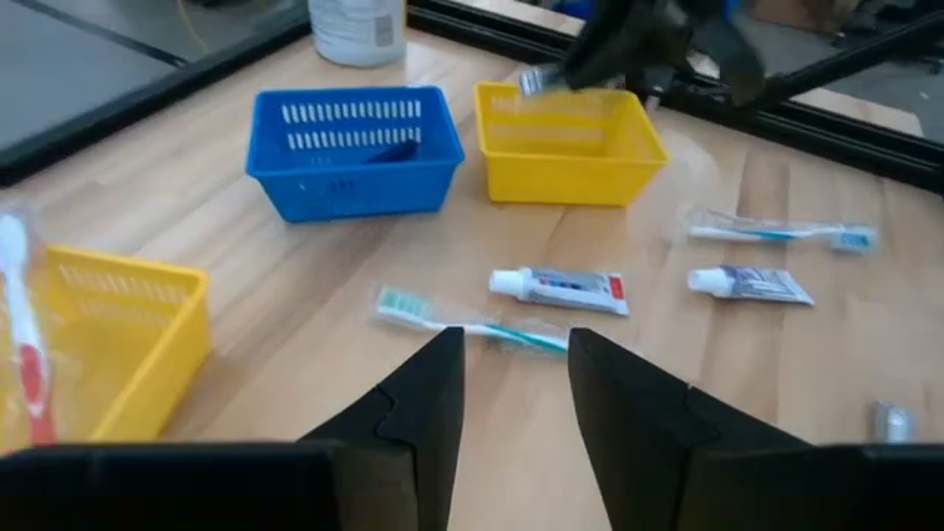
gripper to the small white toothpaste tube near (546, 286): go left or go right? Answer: right
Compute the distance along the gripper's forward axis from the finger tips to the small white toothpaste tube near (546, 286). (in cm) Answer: about 20.9 centimeters
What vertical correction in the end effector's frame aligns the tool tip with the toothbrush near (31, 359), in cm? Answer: down 6.4 centimeters
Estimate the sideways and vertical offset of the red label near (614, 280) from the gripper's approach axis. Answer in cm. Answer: right 9.2 centimeters, then down 7.3 centimeters
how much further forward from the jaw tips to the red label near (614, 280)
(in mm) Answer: about 234 millimeters
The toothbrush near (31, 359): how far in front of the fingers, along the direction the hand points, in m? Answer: about 0.104 meters
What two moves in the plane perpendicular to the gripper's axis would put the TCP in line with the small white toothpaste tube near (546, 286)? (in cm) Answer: right 3.7 centimeters, then down 6.8 centimeters
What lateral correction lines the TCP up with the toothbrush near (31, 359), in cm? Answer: left 22.7 centimeters
